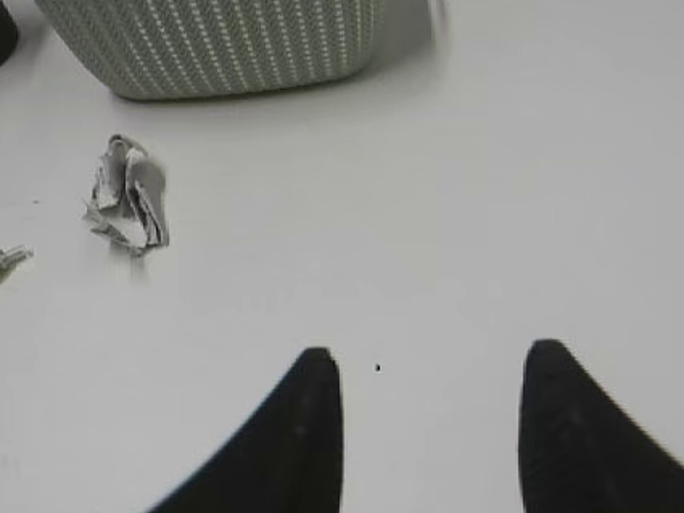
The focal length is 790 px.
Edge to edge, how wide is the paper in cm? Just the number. 3.8
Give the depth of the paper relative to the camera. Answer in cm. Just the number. 43.5
